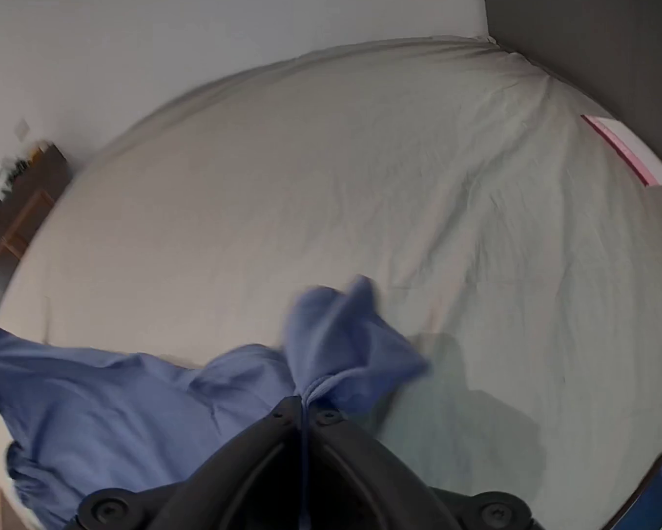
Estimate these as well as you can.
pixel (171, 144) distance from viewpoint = 24.8 inches
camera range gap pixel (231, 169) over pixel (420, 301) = 8.0 inches
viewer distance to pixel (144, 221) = 16.5 inches
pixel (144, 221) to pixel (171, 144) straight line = 13.5 inches
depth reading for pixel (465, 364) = 7.3 inches
